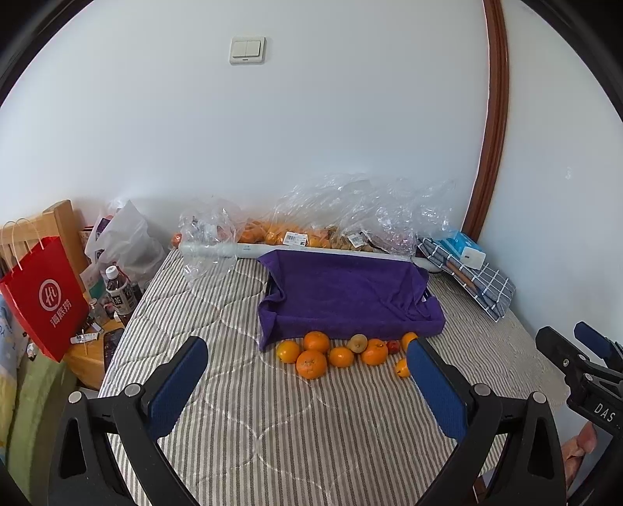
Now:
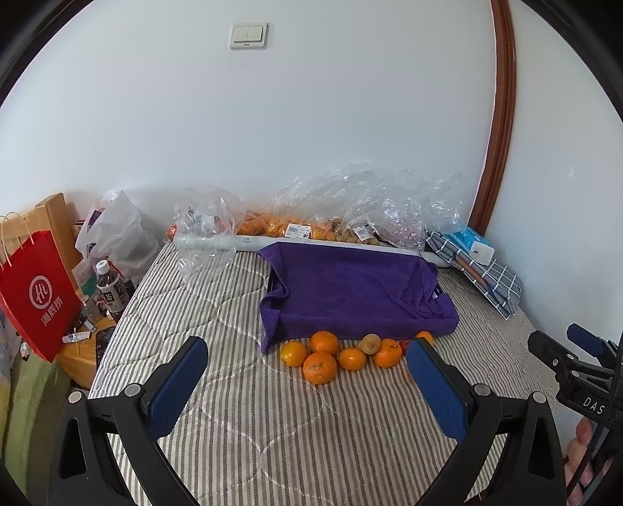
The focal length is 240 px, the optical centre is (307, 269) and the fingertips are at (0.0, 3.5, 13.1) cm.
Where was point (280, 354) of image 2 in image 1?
[276, 351]
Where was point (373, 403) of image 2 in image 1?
[360, 397]
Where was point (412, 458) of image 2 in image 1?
[395, 449]
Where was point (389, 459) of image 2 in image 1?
[373, 449]
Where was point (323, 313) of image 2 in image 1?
[319, 315]
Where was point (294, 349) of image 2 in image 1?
[289, 347]
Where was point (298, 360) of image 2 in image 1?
[292, 357]
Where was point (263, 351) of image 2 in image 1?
[261, 349]
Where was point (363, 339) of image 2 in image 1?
[351, 339]
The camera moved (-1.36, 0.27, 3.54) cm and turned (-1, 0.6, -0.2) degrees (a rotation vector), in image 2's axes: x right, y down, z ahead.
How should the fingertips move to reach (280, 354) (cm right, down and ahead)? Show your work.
Same point in image 1: (276, 351)
Lens distortion: small
With the camera's turn undone = (276, 351) rotated by (1, -0.6, 0.2) degrees = (273, 346)
Shift in y = 346 - 354 = -8 px, too small to triangulate
Estimated depth ~ 29.7 cm
Right of the camera ~ -3.5 cm
Down from the camera ~ 11.0 cm
Offset = (right, down, depth) - fingertips = (-3.5, 11.0, 29.7) - (0.0, 3.5, 13.1) = (-3.5, 7.5, 16.6) cm
Between the fingers? no
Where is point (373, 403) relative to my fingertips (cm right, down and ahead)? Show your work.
Same point in image 1: (360, 397)
Lens distortion: too large to triangulate
Estimated depth ~ 25.9 cm
Right of the camera ~ 8.3 cm
Down from the camera ~ 16.8 cm
Offset = (right, down, depth) - fingertips = (8.3, 16.8, 25.9) - (0.0, 3.5, 13.1) = (8.3, 13.3, 12.8) cm
Between the fingers? no
